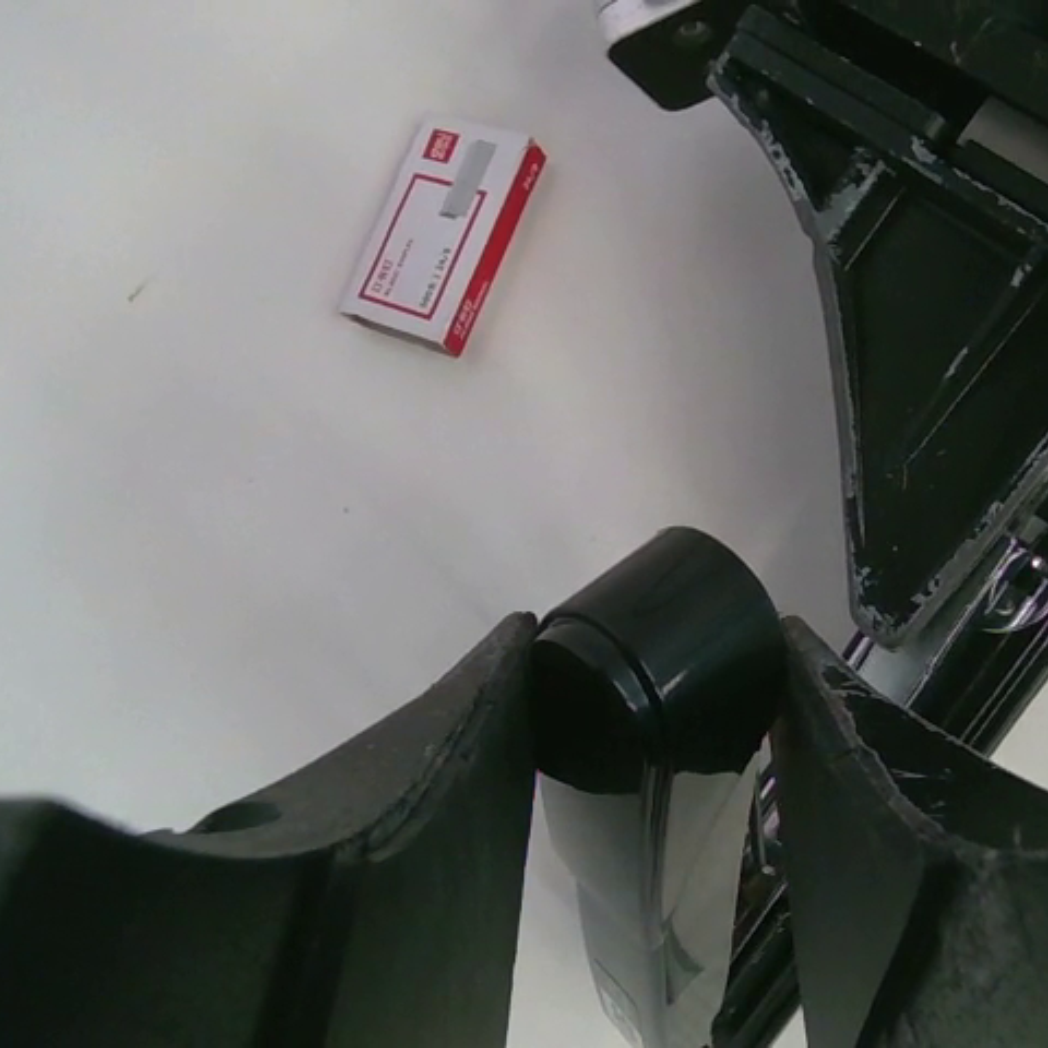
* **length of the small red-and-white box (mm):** 68
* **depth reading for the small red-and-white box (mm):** 281
